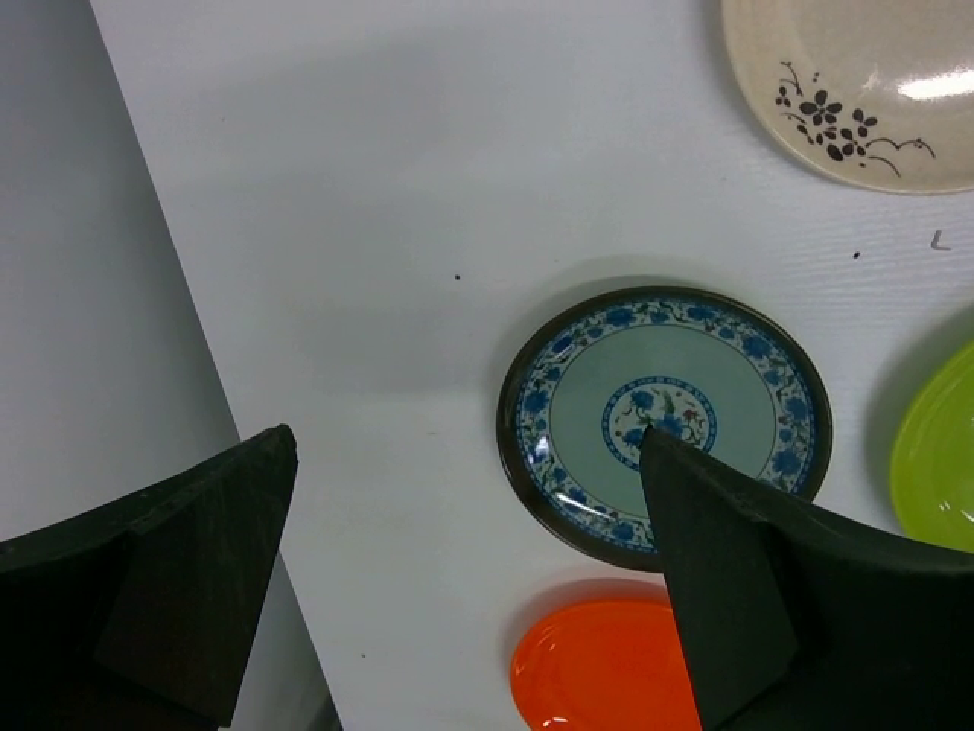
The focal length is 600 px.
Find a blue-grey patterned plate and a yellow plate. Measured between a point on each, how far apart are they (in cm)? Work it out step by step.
Blue-grey patterned plate: pixel (685, 361), depth ≈ 27.2 cm
Yellow plate: pixel (932, 471), depth ≈ 26.2 cm
Difference across the image ≈ 11.7 cm
Depth difference = 27.2 - 26.2 = 1.0 cm
Distance = sqrt(difference across the image^2 + depth difference^2) = sqrt(11.7^2 + 1.0^2) = 11.7 cm
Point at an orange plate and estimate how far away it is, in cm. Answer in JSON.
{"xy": [600, 666], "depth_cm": 35.5}
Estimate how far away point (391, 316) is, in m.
0.304
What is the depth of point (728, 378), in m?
0.270
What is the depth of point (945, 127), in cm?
21.7
